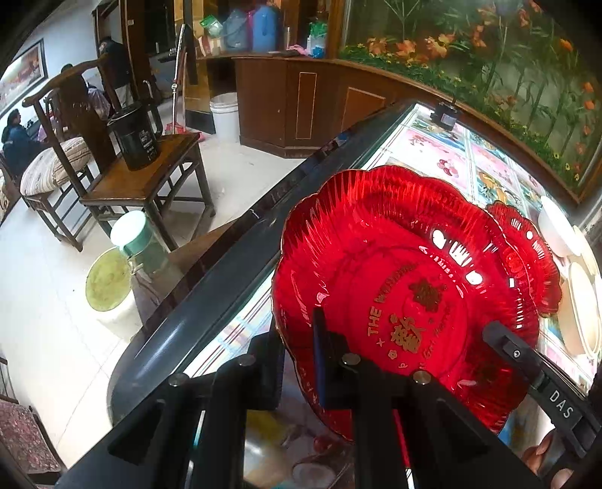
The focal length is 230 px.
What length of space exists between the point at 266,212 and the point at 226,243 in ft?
0.154

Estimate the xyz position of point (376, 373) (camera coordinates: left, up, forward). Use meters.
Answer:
(-0.027, -0.042, 0.071)

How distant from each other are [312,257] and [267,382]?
9.9 cm

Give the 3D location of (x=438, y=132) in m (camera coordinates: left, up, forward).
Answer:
(-0.301, 0.264, 0.381)

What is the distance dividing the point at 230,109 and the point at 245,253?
170.2 centimetres

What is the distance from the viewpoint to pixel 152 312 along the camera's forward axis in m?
0.401

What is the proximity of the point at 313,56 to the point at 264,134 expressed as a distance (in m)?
0.653

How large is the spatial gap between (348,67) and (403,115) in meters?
0.921

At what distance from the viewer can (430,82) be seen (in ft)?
2.691

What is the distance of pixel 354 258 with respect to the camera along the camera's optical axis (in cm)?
17.3

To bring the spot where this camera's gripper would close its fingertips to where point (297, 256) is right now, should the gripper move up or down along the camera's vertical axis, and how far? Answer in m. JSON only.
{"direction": "up", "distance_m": 0.034}

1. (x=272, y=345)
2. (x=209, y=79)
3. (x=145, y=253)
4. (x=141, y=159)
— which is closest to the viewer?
(x=272, y=345)

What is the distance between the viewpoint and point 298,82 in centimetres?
108.2

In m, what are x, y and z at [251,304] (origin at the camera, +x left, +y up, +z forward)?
(0.032, -0.034, 0.152)

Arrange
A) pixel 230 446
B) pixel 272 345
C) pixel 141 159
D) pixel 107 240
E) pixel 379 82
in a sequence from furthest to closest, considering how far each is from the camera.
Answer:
pixel 107 240
pixel 379 82
pixel 141 159
pixel 272 345
pixel 230 446

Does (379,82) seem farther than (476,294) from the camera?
Yes

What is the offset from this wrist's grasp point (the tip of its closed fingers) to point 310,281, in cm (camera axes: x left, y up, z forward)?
(-0.8, 1.7, 2.1)

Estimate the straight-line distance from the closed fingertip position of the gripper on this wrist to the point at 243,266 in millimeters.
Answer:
63

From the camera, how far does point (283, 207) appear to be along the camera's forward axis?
0.212 metres

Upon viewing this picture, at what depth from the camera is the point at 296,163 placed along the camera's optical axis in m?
1.488

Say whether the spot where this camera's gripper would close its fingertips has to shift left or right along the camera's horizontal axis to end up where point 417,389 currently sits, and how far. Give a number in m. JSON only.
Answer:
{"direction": "right", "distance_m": 0.041}

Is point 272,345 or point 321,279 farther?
point 321,279

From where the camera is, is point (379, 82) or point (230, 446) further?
point (379, 82)

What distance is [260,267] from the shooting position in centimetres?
17.1

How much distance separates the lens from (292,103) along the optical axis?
3.932 feet

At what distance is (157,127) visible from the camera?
2.313 ft

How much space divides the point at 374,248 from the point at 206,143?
74.24 inches
